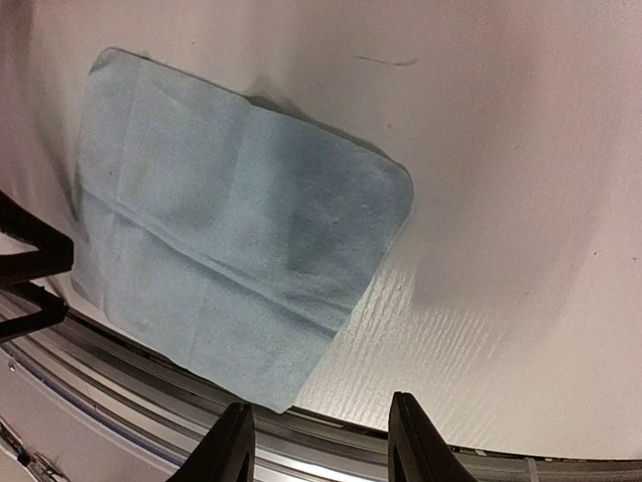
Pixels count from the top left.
[request] How far is the spot at pixel (x=295, y=454) from where the picture was taken (cm)?
[reply] 15.6 cm.
[request] Tell me if the spot at pixel (x=524, y=234) is farther away than the spot at pixel (x=163, y=372). (Y/N)
[reply] N.
[request] Find the difference in distance from the camera, the spot at pixel (x=96, y=438) versus the spot at pixel (x=166, y=165). Use cm.
[reply] 10.2 cm.
[request] Estimate depth: the spot at pixel (x=408, y=152). Use cm.
[reply] 9.9 cm.
